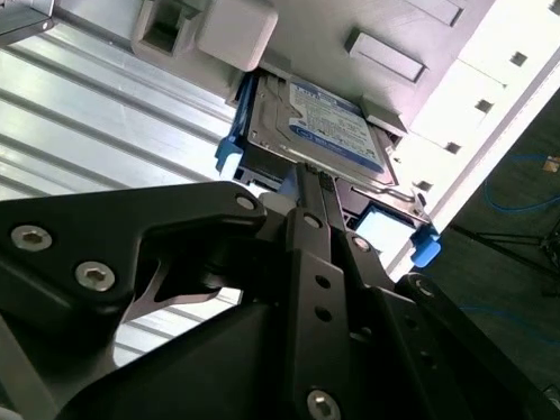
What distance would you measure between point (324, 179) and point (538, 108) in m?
0.27

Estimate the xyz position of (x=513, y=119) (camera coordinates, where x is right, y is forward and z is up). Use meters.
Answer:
(0.186, 0.355, 0.072)

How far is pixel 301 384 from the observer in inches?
2.62

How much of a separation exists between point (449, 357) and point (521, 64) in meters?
0.30

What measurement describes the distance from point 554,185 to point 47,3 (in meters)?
1.37

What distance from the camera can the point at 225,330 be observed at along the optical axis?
0.259 ft

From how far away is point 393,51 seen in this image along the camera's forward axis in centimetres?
31.4

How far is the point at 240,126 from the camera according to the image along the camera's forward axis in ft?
0.75

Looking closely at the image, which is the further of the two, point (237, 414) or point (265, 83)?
point (265, 83)

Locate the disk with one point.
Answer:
[332, 131]

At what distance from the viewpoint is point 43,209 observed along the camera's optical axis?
0.08 m

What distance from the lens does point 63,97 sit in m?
0.35

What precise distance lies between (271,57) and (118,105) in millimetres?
131

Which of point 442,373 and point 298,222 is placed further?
point 298,222

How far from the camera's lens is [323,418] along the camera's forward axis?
6.3cm

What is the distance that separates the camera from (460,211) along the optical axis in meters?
1.33

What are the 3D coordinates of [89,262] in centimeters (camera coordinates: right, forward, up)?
(-3.3, 7.5, -0.9)

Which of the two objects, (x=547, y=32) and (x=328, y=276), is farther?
(x=547, y=32)
